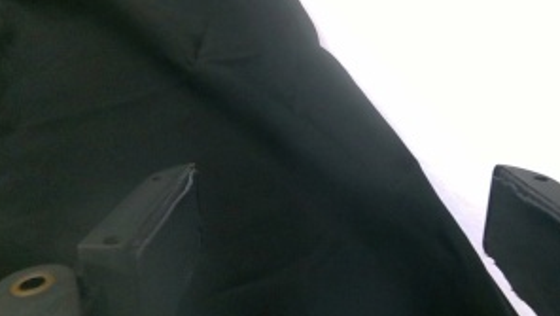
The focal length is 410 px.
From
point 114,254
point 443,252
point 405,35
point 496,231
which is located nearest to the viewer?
point 114,254

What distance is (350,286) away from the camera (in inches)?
5.22

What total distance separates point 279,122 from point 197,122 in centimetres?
3.8

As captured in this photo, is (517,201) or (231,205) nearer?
(517,201)

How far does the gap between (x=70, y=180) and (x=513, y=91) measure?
7.74 inches

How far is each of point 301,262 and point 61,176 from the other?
11.4 centimetres

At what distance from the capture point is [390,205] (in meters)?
0.149

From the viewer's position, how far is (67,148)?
19.1 centimetres

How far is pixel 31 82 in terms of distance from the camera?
0.217 m

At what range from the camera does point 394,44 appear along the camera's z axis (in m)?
0.202

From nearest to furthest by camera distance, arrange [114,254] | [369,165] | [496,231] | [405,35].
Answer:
[114,254]
[496,231]
[369,165]
[405,35]

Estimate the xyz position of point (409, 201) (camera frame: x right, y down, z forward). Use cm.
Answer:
(4.8, 1.6, 14.8)

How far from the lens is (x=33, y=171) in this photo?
0.614 feet

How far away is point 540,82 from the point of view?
0.572 ft

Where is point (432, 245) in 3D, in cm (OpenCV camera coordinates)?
(5.1, 2.9, 13.4)

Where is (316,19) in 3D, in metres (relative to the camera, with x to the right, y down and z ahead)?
(0.020, -0.074, 0.219)

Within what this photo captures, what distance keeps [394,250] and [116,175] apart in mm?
120

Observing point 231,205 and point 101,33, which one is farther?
point 101,33

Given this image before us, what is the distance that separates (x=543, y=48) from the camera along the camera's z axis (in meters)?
0.186

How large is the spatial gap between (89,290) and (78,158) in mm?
138

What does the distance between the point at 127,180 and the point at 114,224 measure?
0.112 metres

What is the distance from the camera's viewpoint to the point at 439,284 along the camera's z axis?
4.88 inches

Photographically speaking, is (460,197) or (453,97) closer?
(460,197)
